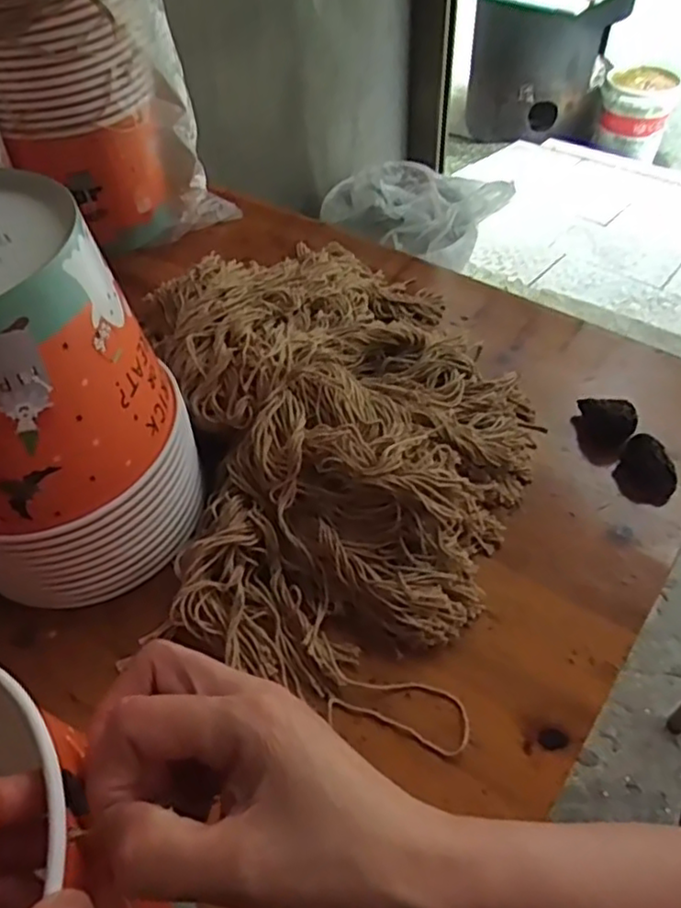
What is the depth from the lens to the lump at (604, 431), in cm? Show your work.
Edge pixels: (570, 421), (638, 421)
Real span across the view ≈ 4.9 cm
Span in pixels = 638 − 570 = 68 px
Focal length ≈ 660 px
Distance = focal length × real span / span in pixels = 660 × 4.9 / 68 = 47.6 cm
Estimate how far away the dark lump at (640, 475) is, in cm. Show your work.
Edge pixels: (645, 433), (645, 505)
Real span across the view ≈ 5.0 cm
Span in pixels = 505 − 433 = 72 px
Distance = focal length × real span / span in pixels = 660 × 5.0 / 72 = 45.8 cm
